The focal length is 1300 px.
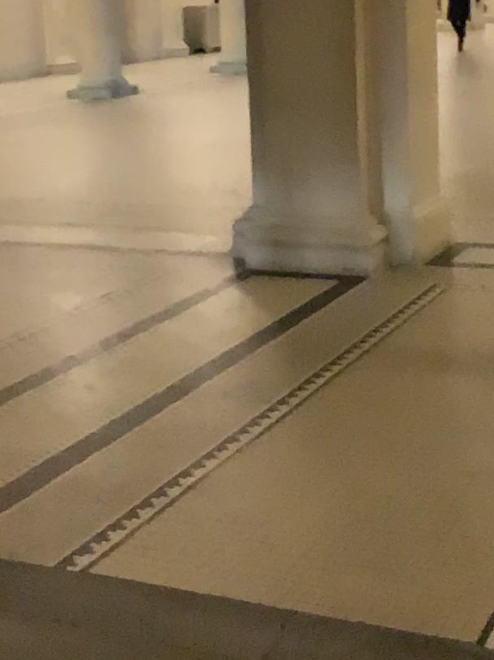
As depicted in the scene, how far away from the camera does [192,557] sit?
343 centimetres

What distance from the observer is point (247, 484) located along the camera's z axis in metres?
3.87

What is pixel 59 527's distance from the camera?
3660 millimetres

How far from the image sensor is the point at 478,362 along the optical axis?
486cm
